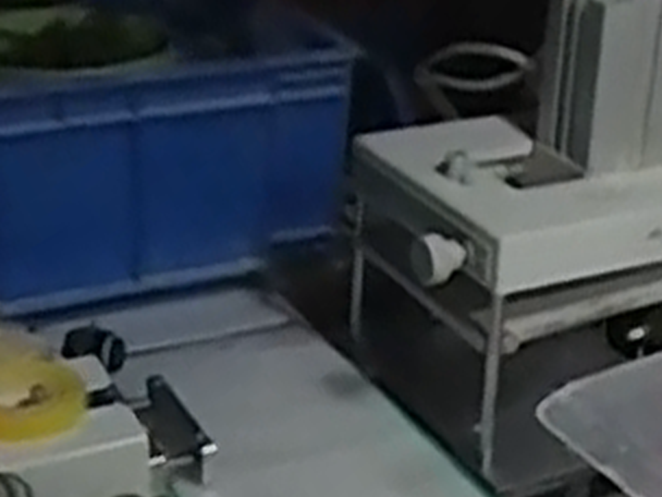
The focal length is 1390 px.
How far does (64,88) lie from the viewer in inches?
26.00

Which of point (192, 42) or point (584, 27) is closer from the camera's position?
point (584, 27)

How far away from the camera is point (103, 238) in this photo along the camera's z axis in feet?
2.34

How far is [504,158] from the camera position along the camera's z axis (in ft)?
2.12

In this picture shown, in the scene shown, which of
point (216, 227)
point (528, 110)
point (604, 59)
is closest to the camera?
point (604, 59)

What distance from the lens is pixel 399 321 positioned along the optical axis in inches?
27.22

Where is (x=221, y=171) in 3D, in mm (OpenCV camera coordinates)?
(-57, -40, 722)

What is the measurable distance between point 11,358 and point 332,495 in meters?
0.14

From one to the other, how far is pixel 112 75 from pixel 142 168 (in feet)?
0.17

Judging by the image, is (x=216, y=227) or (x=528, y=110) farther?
(x=216, y=227)

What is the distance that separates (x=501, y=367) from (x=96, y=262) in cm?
24.0

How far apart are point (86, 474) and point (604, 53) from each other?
0.27 meters

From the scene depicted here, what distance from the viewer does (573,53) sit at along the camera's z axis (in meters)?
0.59

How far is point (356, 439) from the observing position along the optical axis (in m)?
0.60

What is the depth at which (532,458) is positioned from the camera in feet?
1.93

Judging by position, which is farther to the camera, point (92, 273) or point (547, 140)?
point (92, 273)

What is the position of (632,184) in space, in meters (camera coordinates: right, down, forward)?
(0.127, -0.027, 0.587)

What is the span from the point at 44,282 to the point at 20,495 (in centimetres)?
21.3

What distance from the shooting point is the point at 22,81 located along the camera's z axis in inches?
25.57

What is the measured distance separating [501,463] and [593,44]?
0.593ft

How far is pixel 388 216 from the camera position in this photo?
0.66 meters

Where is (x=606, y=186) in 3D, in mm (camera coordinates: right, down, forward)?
(116, -26, 586)

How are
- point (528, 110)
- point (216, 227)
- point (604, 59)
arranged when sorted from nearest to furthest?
1. point (604, 59)
2. point (528, 110)
3. point (216, 227)
